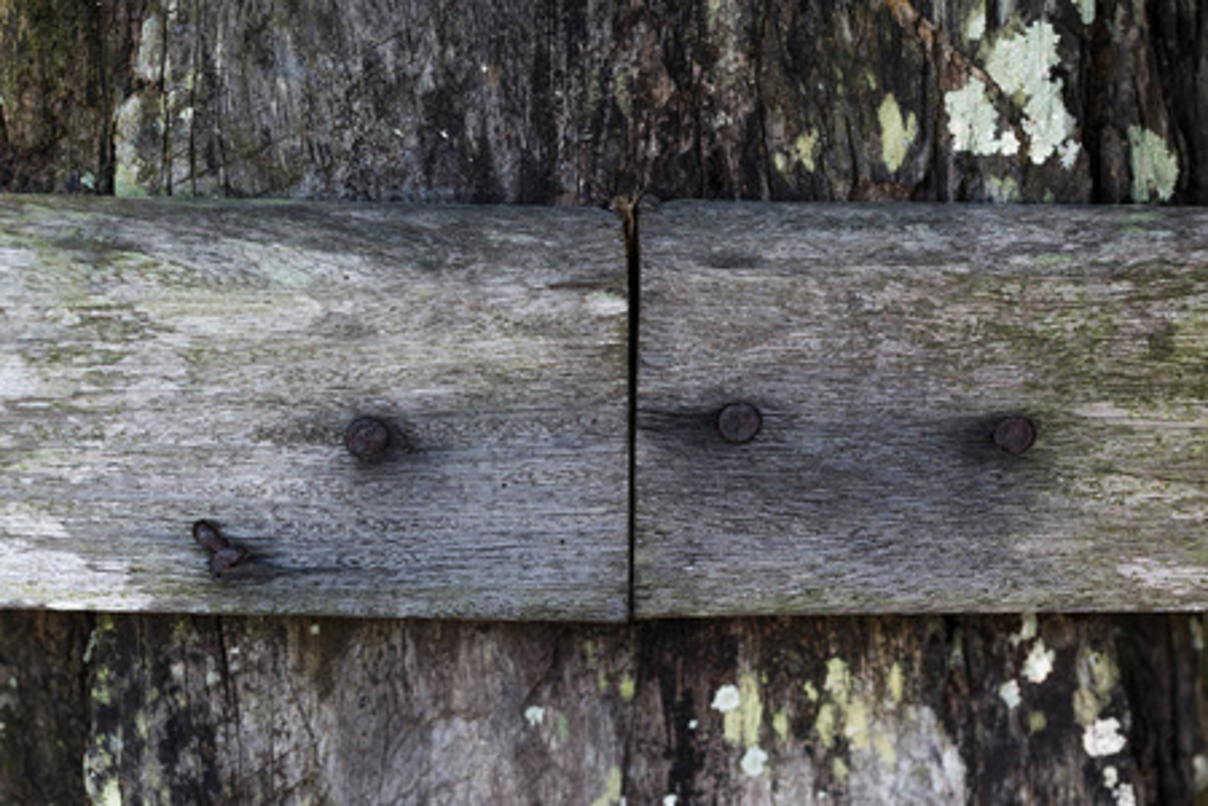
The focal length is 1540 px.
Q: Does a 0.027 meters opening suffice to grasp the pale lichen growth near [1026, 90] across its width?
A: no
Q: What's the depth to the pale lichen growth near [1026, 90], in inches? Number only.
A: 17.9
